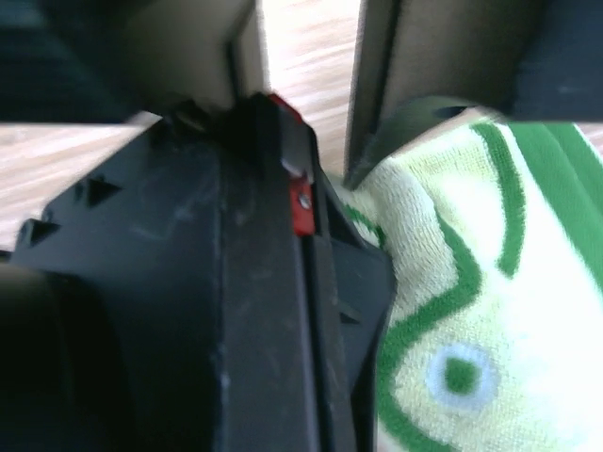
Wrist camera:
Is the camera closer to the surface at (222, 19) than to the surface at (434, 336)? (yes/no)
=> yes
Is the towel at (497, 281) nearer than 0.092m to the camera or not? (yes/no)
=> no
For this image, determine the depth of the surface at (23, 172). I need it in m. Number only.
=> 0.192
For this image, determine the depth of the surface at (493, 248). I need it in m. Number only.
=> 0.153
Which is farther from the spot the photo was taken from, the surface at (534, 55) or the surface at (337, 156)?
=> surface at (337, 156)
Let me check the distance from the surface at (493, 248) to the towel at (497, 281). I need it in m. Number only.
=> 0.014
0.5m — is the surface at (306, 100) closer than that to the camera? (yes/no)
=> yes
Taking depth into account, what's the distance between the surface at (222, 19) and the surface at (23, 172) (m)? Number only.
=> 0.179
